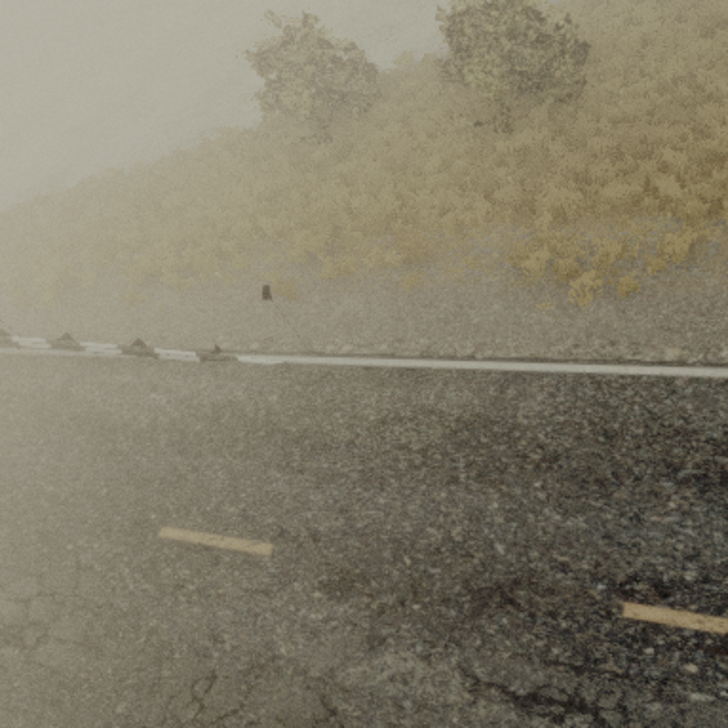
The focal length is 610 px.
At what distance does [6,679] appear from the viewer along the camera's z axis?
10272 mm

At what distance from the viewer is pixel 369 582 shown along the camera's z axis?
343 inches

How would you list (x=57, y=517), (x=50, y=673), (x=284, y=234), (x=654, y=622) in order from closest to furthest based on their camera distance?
(x=654, y=622), (x=50, y=673), (x=57, y=517), (x=284, y=234)

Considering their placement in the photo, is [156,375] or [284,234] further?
[284,234]

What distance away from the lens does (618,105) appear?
13105 millimetres

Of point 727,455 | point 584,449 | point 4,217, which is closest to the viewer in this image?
point 727,455

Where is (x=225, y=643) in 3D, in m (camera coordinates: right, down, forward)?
(-1.90, 3.94, 9.09)

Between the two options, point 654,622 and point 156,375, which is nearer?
point 654,622

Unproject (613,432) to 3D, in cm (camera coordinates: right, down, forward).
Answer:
(368, 100, 859)

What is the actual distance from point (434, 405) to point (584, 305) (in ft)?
10.7

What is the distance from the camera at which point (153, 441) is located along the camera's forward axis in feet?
39.7

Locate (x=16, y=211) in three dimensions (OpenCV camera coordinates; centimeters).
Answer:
(-1079, -484, 2053)

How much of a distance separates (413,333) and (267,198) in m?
7.35

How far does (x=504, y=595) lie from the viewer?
7863 millimetres

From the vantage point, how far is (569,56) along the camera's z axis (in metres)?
12.8

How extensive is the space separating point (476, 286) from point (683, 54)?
7.92m

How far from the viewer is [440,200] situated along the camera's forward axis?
13476mm

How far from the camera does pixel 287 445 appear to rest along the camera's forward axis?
35.4 feet

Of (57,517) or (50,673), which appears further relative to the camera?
(57,517)

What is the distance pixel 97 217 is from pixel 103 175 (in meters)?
2.18

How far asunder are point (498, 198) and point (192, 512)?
8497 millimetres

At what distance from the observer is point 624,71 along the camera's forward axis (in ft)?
46.1

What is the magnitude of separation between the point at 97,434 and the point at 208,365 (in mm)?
2452
